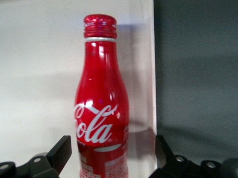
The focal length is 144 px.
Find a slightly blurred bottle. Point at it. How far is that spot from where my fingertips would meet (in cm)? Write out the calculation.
Where the fingertips would meet: pixel (111, 138), depth ≈ 15.5 cm
Slightly blurred bottle: pixel (101, 107), depth ≈ 11.8 cm
Forward = object depth - fingertip depth = 11.8 - 15.5 = -3.7 cm
Right of the fingertips ≈ -0.6 cm
Down from the fingertips ≈ -3.8 cm
Straight-line distance = √(forward² + right² + down²) = √((-3.7)² + (-0.6)² + (-3.8)²) = 5.3 cm
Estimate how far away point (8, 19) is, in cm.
17.2
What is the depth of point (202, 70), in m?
0.143
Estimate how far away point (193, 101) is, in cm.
15.0
